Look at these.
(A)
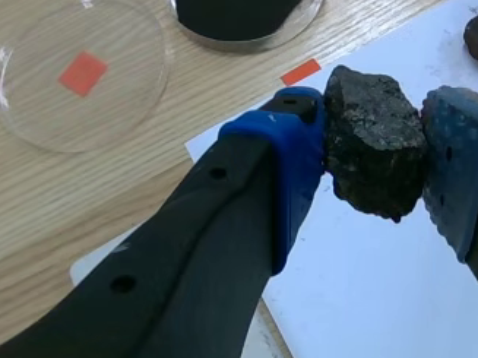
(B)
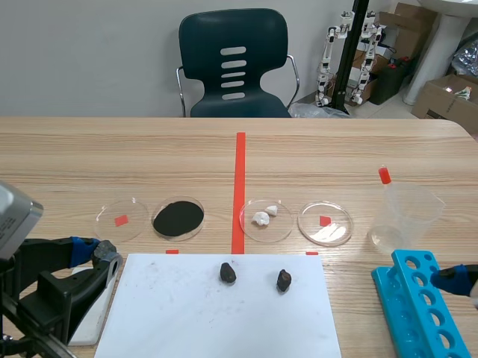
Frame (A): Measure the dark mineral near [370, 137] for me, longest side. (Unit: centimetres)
3.6 centimeters.
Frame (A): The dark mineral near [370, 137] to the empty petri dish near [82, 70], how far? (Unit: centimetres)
22.4 centimeters.
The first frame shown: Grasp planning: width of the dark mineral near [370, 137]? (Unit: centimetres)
2.4 centimeters.
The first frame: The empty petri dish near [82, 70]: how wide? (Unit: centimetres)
9.4 centimeters.
